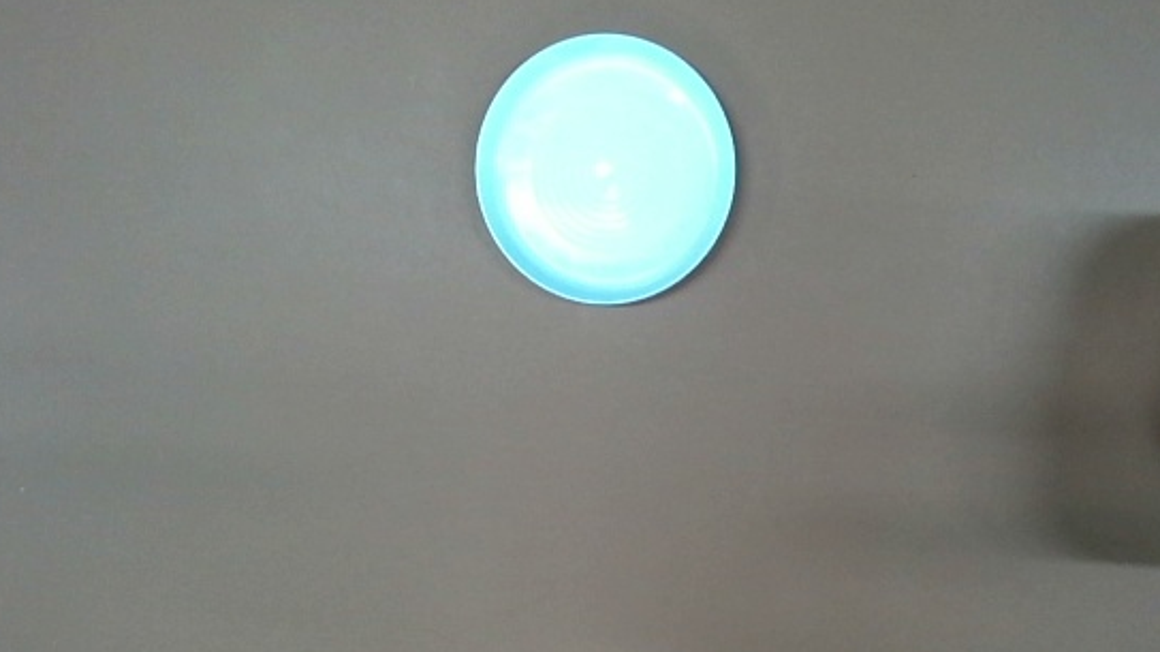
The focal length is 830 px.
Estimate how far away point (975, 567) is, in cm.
63.5
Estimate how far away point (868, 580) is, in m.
0.642
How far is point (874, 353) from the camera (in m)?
0.613
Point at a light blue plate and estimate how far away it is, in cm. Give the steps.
Location: (603, 167)
Edge pixels: (605, 35), (605, 304)
Apparent span = 304 - 35 = 269 px
True span ~ 18.6 cm
Depth = focal length * true span / apparent span = 830 * 18.6 / 269 = 57.4 cm
